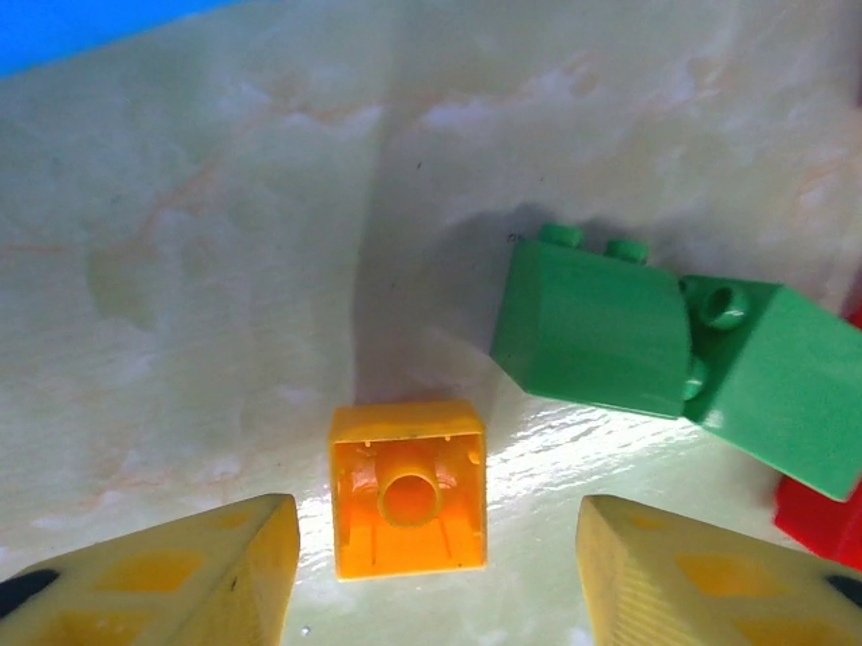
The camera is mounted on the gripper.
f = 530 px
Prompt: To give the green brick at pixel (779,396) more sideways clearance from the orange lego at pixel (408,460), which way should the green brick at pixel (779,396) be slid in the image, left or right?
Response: right

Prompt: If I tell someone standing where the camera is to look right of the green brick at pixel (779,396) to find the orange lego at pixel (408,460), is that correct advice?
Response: no

